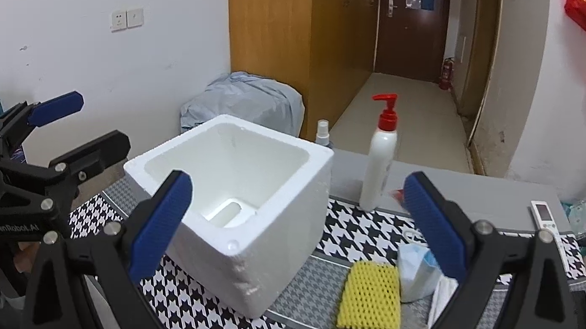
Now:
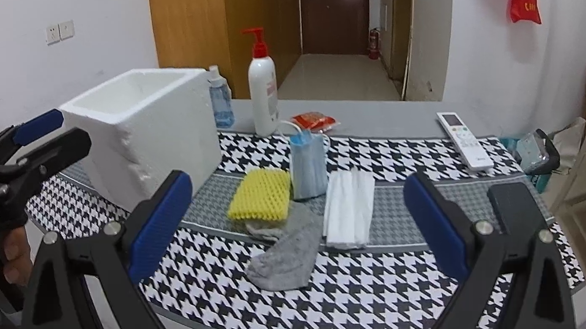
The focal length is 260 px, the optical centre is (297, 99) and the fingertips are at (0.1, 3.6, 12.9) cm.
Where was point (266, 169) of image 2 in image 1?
[373, 260]
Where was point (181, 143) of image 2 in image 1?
[292, 242]
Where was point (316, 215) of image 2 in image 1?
[420, 321]
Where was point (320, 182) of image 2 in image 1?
[431, 287]
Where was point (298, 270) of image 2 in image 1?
out of view
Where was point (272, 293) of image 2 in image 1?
out of view
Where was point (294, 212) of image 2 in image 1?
[403, 321]
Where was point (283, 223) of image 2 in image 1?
out of view
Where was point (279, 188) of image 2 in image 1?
[391, 292]
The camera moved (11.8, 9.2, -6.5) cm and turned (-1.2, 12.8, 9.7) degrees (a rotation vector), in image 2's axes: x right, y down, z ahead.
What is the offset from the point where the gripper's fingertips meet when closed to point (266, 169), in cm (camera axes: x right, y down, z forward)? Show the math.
Match in image 1: (373, 260)
Lens distortion: too large to triangulate
Depth by eye: about 36.9 cm
Right of the camera: about -4.5 cm
Down from the camera: about 10.4 cm
From the fingertips = (right, down, depth) - fingertips = (-4.5, 10.4, 36.9) - (0.1, 3.6, 12.9) = (-4.6, 6.8, 24.0) cm
Between the fingers? no
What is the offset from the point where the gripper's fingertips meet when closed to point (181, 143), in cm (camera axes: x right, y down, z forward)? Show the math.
Match in image 1: (292, 242)
Lens distortion: too large to triangulate
Depth by eye: about 30.9 cm
Right of the camera: about -15.0 cm
Down from the camera: about 5.7 cm
From the fingertips = (right, down, depth) - fingertips = (-15.0, 5.7, 30.9) - (0.1, 3.6, 12.9) = (-15.1, 2.1, 18.0) cm
Between the fingers? no
